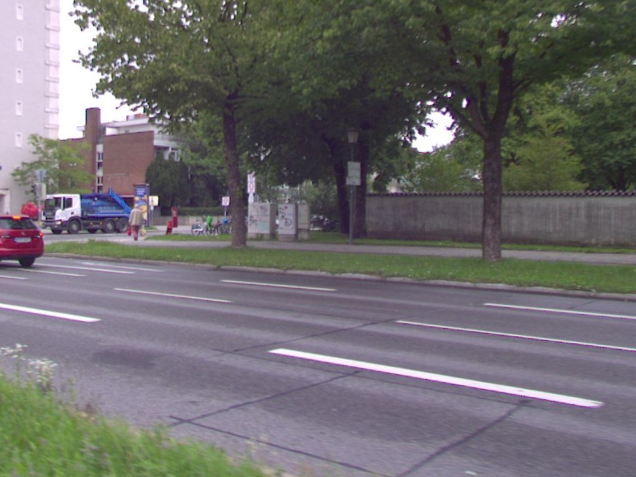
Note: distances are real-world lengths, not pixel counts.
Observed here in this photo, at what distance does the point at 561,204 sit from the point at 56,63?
49.6 m

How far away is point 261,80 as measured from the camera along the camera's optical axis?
22.3 metres

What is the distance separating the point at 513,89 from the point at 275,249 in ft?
34.1

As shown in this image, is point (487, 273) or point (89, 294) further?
point (487, 273)

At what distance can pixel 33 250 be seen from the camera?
57.2 feet

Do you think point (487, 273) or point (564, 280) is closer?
point (564, 280)

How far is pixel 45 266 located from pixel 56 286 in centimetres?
656

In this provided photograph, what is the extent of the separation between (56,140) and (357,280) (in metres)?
52.4

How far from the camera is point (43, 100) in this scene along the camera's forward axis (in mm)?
60603

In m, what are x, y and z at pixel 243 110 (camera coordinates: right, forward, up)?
(-2.36, 21.48, 3.87)

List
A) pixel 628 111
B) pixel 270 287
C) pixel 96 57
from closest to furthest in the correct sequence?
pixel 270 287 < pixel 96 57 < pixel 628 111

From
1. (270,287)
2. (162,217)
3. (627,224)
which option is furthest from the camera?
(162,217)

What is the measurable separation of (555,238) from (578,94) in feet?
98.7

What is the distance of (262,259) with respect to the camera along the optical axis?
20.3 m

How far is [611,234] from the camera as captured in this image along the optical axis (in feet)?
89.5

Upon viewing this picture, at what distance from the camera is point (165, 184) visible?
69993 mm

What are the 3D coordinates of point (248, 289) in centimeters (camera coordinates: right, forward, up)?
(-146, 1427, -100)

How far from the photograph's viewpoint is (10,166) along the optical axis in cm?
5792

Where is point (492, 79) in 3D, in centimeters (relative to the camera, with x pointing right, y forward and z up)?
(444, 1882, 403)

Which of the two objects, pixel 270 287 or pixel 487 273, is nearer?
pixel 270 287

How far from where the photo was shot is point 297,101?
2136 centimetres

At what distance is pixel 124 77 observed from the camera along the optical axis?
19.6 meters

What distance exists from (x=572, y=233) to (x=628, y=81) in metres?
29.7
